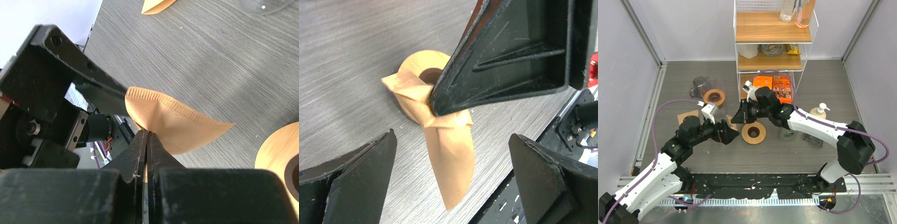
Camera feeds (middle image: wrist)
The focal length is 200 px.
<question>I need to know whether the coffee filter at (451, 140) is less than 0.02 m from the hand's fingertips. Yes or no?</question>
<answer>yes</answer>
